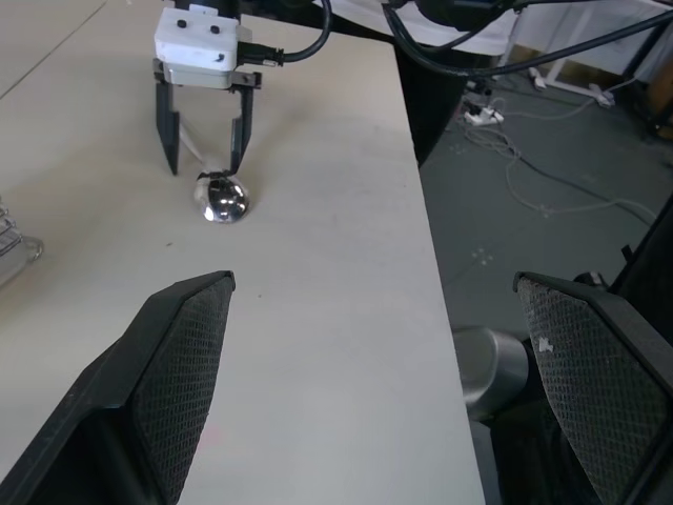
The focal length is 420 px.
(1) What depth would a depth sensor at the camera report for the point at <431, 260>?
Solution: I'd say 33.1 centimeters.
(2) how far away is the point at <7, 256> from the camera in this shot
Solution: Close to 24.7 centimeters.
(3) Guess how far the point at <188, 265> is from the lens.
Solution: Somewhere near 27.9 centimeters.
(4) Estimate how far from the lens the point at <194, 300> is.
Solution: Roughly 7.9 centimeters from the viewpoint.
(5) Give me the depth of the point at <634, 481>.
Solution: It's about 6.4 centimeters away.
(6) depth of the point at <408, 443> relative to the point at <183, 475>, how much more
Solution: Around 15.7 centimeters, I think.
